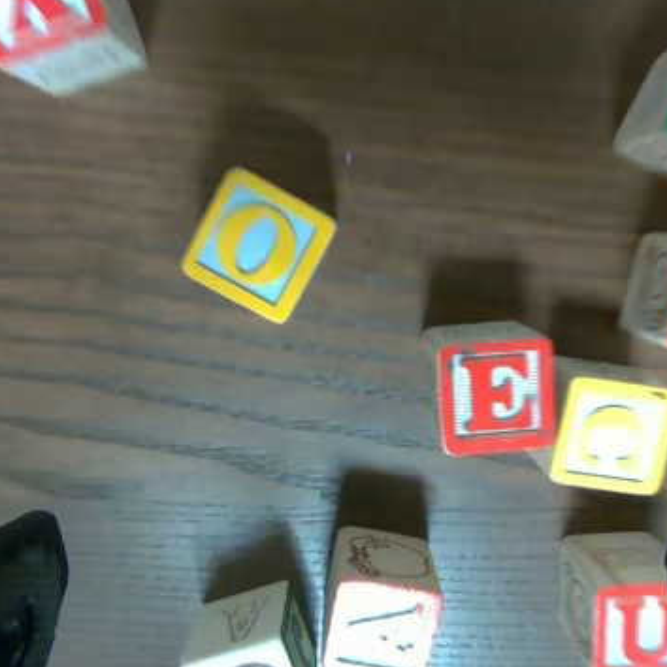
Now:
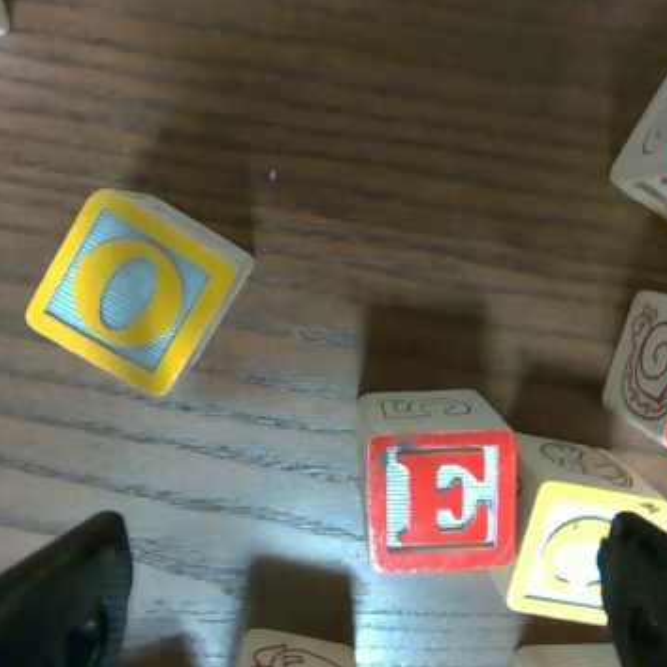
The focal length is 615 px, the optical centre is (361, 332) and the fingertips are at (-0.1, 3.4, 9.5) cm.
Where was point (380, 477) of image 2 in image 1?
[448, 379]
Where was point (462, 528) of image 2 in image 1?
[513, 417]
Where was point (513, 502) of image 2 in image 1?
[552, 395]
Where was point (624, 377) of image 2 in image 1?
[636, 302]
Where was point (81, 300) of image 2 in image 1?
[223, 252]
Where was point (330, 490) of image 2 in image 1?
[403, 409]
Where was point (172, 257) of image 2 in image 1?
[287, 216]
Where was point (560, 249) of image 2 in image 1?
[579, 204]
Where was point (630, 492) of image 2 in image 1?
[643, 384]
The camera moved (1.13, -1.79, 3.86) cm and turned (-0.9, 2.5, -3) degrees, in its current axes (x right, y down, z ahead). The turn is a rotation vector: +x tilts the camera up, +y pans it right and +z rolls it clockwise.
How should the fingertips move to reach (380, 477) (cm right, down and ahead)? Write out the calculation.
Match in image 1: (448, 379)
Lens distortion: small
Without the rotation = (448, 379) rotated by (0.9, -2.5, 3) degrees = (418, 373)
Shift in y = 373 − 477 = -104 px
Pixels from centre = 373 − 332 = 41 px
Depth = (focal length × move down − pixels from centre × move ahead) ÷ shift = (615 × (-1.79) − 41 × 3.86) ÷ (-104) = (-1100.85 − 158.26) ÷ (-104) = -1259.11 ÷ (-104) = 12.1 cm
Right of the camera = (x − centre x) × depth ÷ focal length = (380 − 361) × 12.1 ÷ 615 = 0.4 cm
Down from the camera = (y − centre y) × depth ÷ focal length = (477 − 332) × 12.1 ÷ 615 = 2.9 cm
Offset = (right, down, depth) − fingertips = (0.4, 2.9, 12.1) − (-0.1, 3.4, 9.5) = (0.5, -0.5, 2.6) cm
Between the fingers? no
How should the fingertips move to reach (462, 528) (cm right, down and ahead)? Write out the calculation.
Match in image 1: (513, 417)
Lens distortion: small
Without the rotation = (513, 417) rotated by (0.9, -2.5, 3) degrees = (480, 413)
Shift in y = 413 − 528 = -115 px
Pixels from centre = 413 − 332 = 81 px
Depth = (focal length × move down − pixels from centre × move ahead) ÷ shift = (615 × (-1.79) − 81 × 3.86) ÷ (-115) = (-1100.85 − 312.66) ÷ (-115) = -1413.51 ÷ (-115) = 12.3 cm
Right of the camera = (x − centre x) × depth ÷ focal length = (462 − 361) × 12.3 ÷ 615 = 2.0 cm
Down from the camera = (y − centre y) × depth ÷ focal length = (528 − 332) × 12.3 ÷ 615 = 3.9 cm
Offset = (right, down, depth) − fingertips = (2.0, 3.9, 12.3) − (-0.1, 3.4, 9.5) = (2.1, 0.5, 2.8) cm
Between the fingers? no
